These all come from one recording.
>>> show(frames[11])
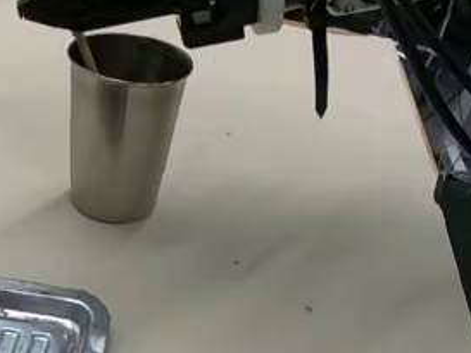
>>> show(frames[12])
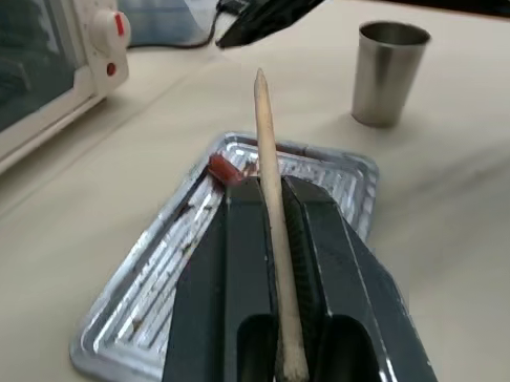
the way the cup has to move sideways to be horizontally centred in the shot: left.
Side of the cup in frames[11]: left.
